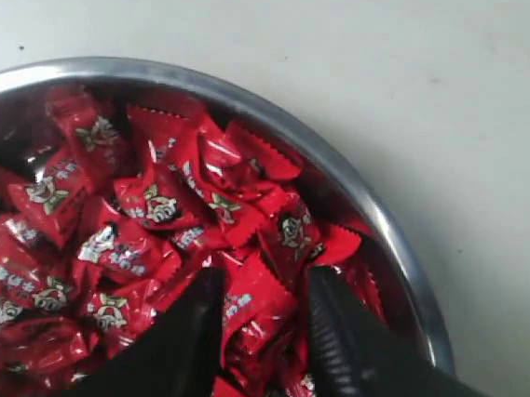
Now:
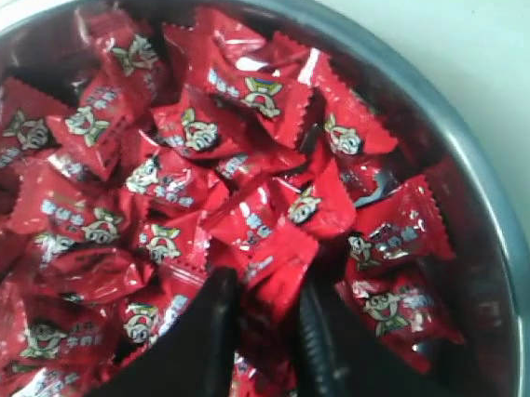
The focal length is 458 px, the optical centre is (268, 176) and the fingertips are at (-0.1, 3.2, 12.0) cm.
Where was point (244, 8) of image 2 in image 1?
[190, 96]
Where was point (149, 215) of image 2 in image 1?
[99, 285]
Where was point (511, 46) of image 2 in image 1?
[423, 127]
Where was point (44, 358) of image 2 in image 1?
out of view
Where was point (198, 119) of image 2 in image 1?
[161, 194]
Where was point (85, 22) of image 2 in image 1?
[50, 102]
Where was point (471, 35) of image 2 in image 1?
[389, 118]
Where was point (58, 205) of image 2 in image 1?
[11, 271]
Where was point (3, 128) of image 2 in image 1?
out of view
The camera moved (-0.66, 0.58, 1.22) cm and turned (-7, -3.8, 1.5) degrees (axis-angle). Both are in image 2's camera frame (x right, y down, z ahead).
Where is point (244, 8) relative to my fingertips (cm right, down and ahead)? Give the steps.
Match in image 1: (190, 96)
Lens distortion: small
With the camera's turn undone = (190, 96) rotated by (7, 3.8, -1.5) degrees = (216, 40)
Shift in y = 40 − 8 = 32 px
Pixels from centre = 40 − 176 = -136 px
Depth = (focal length × move down − pixels from centre × move ahead) ÷ shift = (458 × 0.58 − (-136) × 1.22) ÷ 32 = (265.64 − (-165.92)) ÷ 32 = 431.56 ÷ 32 = 13.5 cm
Right of the camera = (x − centre x) × depth ÷ focal length = (244 − 268) × 13.5 ÷ 458 = -0.7 cm
Down from the camera = (y − centre y) × depth ÷ focal length = (8 − 176) × 13.5 ÷ 458 = -5.0 cm
From the fingertips = (right, down, depth) − fingertips = (-0.7, -5.0, 13.5) − (-0.1, 3.2, 12.0) = (-0.6, -8.2, 1.5) cm
Between the fingers? no
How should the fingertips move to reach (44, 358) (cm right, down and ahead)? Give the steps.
Match in image 1: out of view, so can't triangulate
Depth by eye ≈ 14.8 cm
Right of the camera = (x − centre x) × depth ÷ focal length = (44 − 268) × 14.8 ÷ 458 = -7.2 cm
Down from the camera = (y − centre y) × depth ÷ focal length = (358 − 176) × 14.8 ÷ 458 = 5.9 cm
From the fingertips = (right, down, depth) − fingertips = (-7.2, 5.9, 14.8) − (-0.1, 3.2, 12.0) = (-7.1, 2.7, 2.8) cm
Between the fingers? no
